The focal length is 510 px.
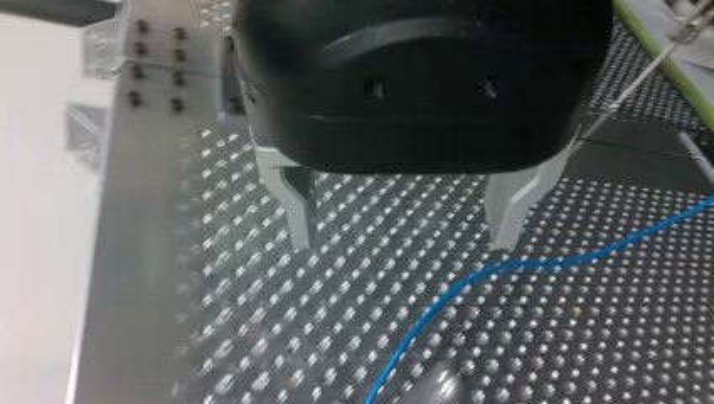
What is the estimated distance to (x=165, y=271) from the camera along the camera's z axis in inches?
12.16

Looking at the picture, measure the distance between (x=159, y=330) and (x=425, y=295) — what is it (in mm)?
180

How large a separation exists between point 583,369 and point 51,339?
0.360 metres

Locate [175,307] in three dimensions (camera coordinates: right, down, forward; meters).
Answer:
(-0.108, 0.052, 0.298)

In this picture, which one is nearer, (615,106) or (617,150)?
(617,150)

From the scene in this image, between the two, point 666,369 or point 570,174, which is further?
point 570,174

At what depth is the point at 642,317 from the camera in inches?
17.44

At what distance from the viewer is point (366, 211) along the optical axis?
40.1cm

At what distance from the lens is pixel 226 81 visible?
42.3 centimetres

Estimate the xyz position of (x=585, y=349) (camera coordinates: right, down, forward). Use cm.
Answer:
(17.2, 10.1, 39.6)

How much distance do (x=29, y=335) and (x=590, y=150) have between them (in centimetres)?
55.8

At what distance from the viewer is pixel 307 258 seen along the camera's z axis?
353mm

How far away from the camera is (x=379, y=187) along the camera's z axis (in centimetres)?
42.2

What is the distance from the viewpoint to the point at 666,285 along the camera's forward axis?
482 mm

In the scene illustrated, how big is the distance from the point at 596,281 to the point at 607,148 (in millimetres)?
224

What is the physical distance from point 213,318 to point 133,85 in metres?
0.203

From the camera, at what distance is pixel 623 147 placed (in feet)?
2.044

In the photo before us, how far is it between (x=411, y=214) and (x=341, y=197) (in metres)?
0.061

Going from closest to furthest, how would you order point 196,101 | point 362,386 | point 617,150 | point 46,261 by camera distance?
point 362,386
point 46,261
point 196,101
point 617,150

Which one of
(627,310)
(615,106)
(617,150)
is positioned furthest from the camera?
(615,106)

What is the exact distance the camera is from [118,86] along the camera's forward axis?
38.4cm

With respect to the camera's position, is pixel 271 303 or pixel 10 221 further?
pixel 10 221

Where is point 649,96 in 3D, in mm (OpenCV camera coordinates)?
(415, -176, 745)
